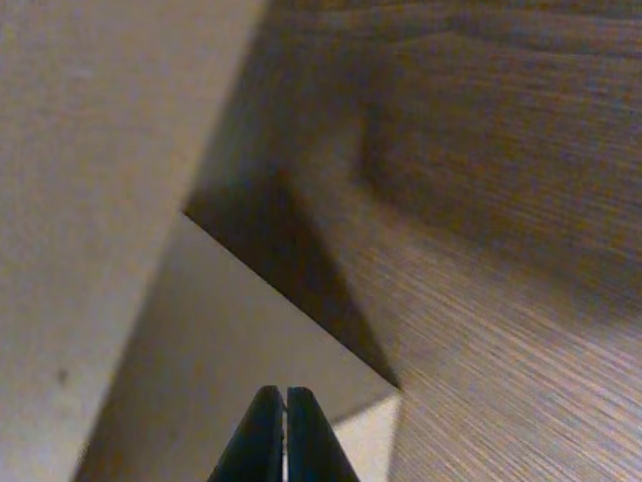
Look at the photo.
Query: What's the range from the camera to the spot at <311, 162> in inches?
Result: 6.3
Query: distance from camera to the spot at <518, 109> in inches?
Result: 3.9
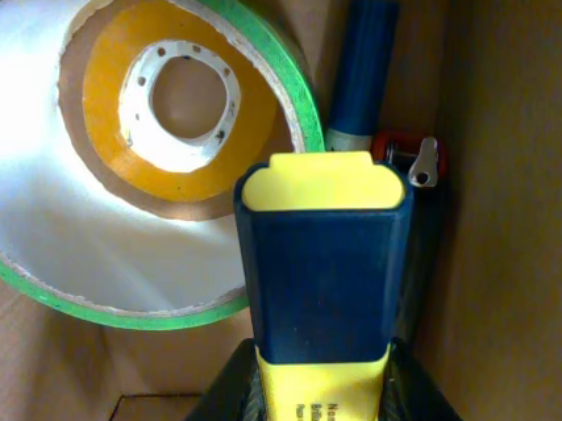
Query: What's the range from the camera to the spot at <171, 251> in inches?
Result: 5.5
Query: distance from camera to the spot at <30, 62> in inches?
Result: 4.6
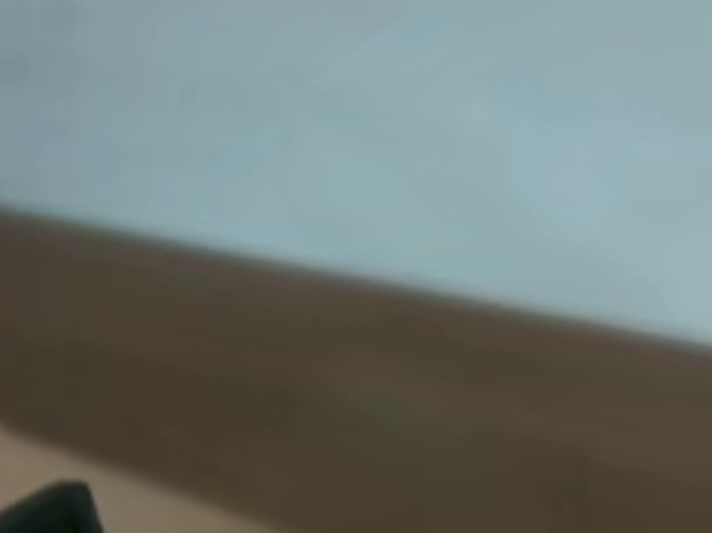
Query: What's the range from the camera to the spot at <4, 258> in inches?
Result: 31.8
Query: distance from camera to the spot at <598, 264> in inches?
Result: 27.2
